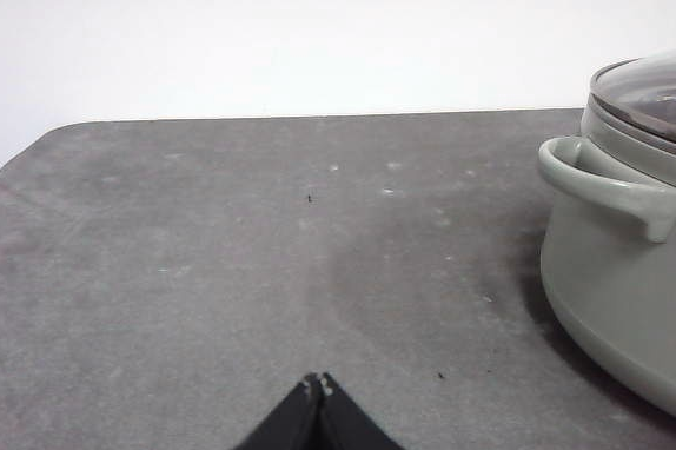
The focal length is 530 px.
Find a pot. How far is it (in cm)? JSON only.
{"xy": [612, 250], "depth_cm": 25.3}
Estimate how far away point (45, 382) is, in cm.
30.6
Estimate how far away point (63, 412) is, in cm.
28.5
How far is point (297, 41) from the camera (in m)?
0.70
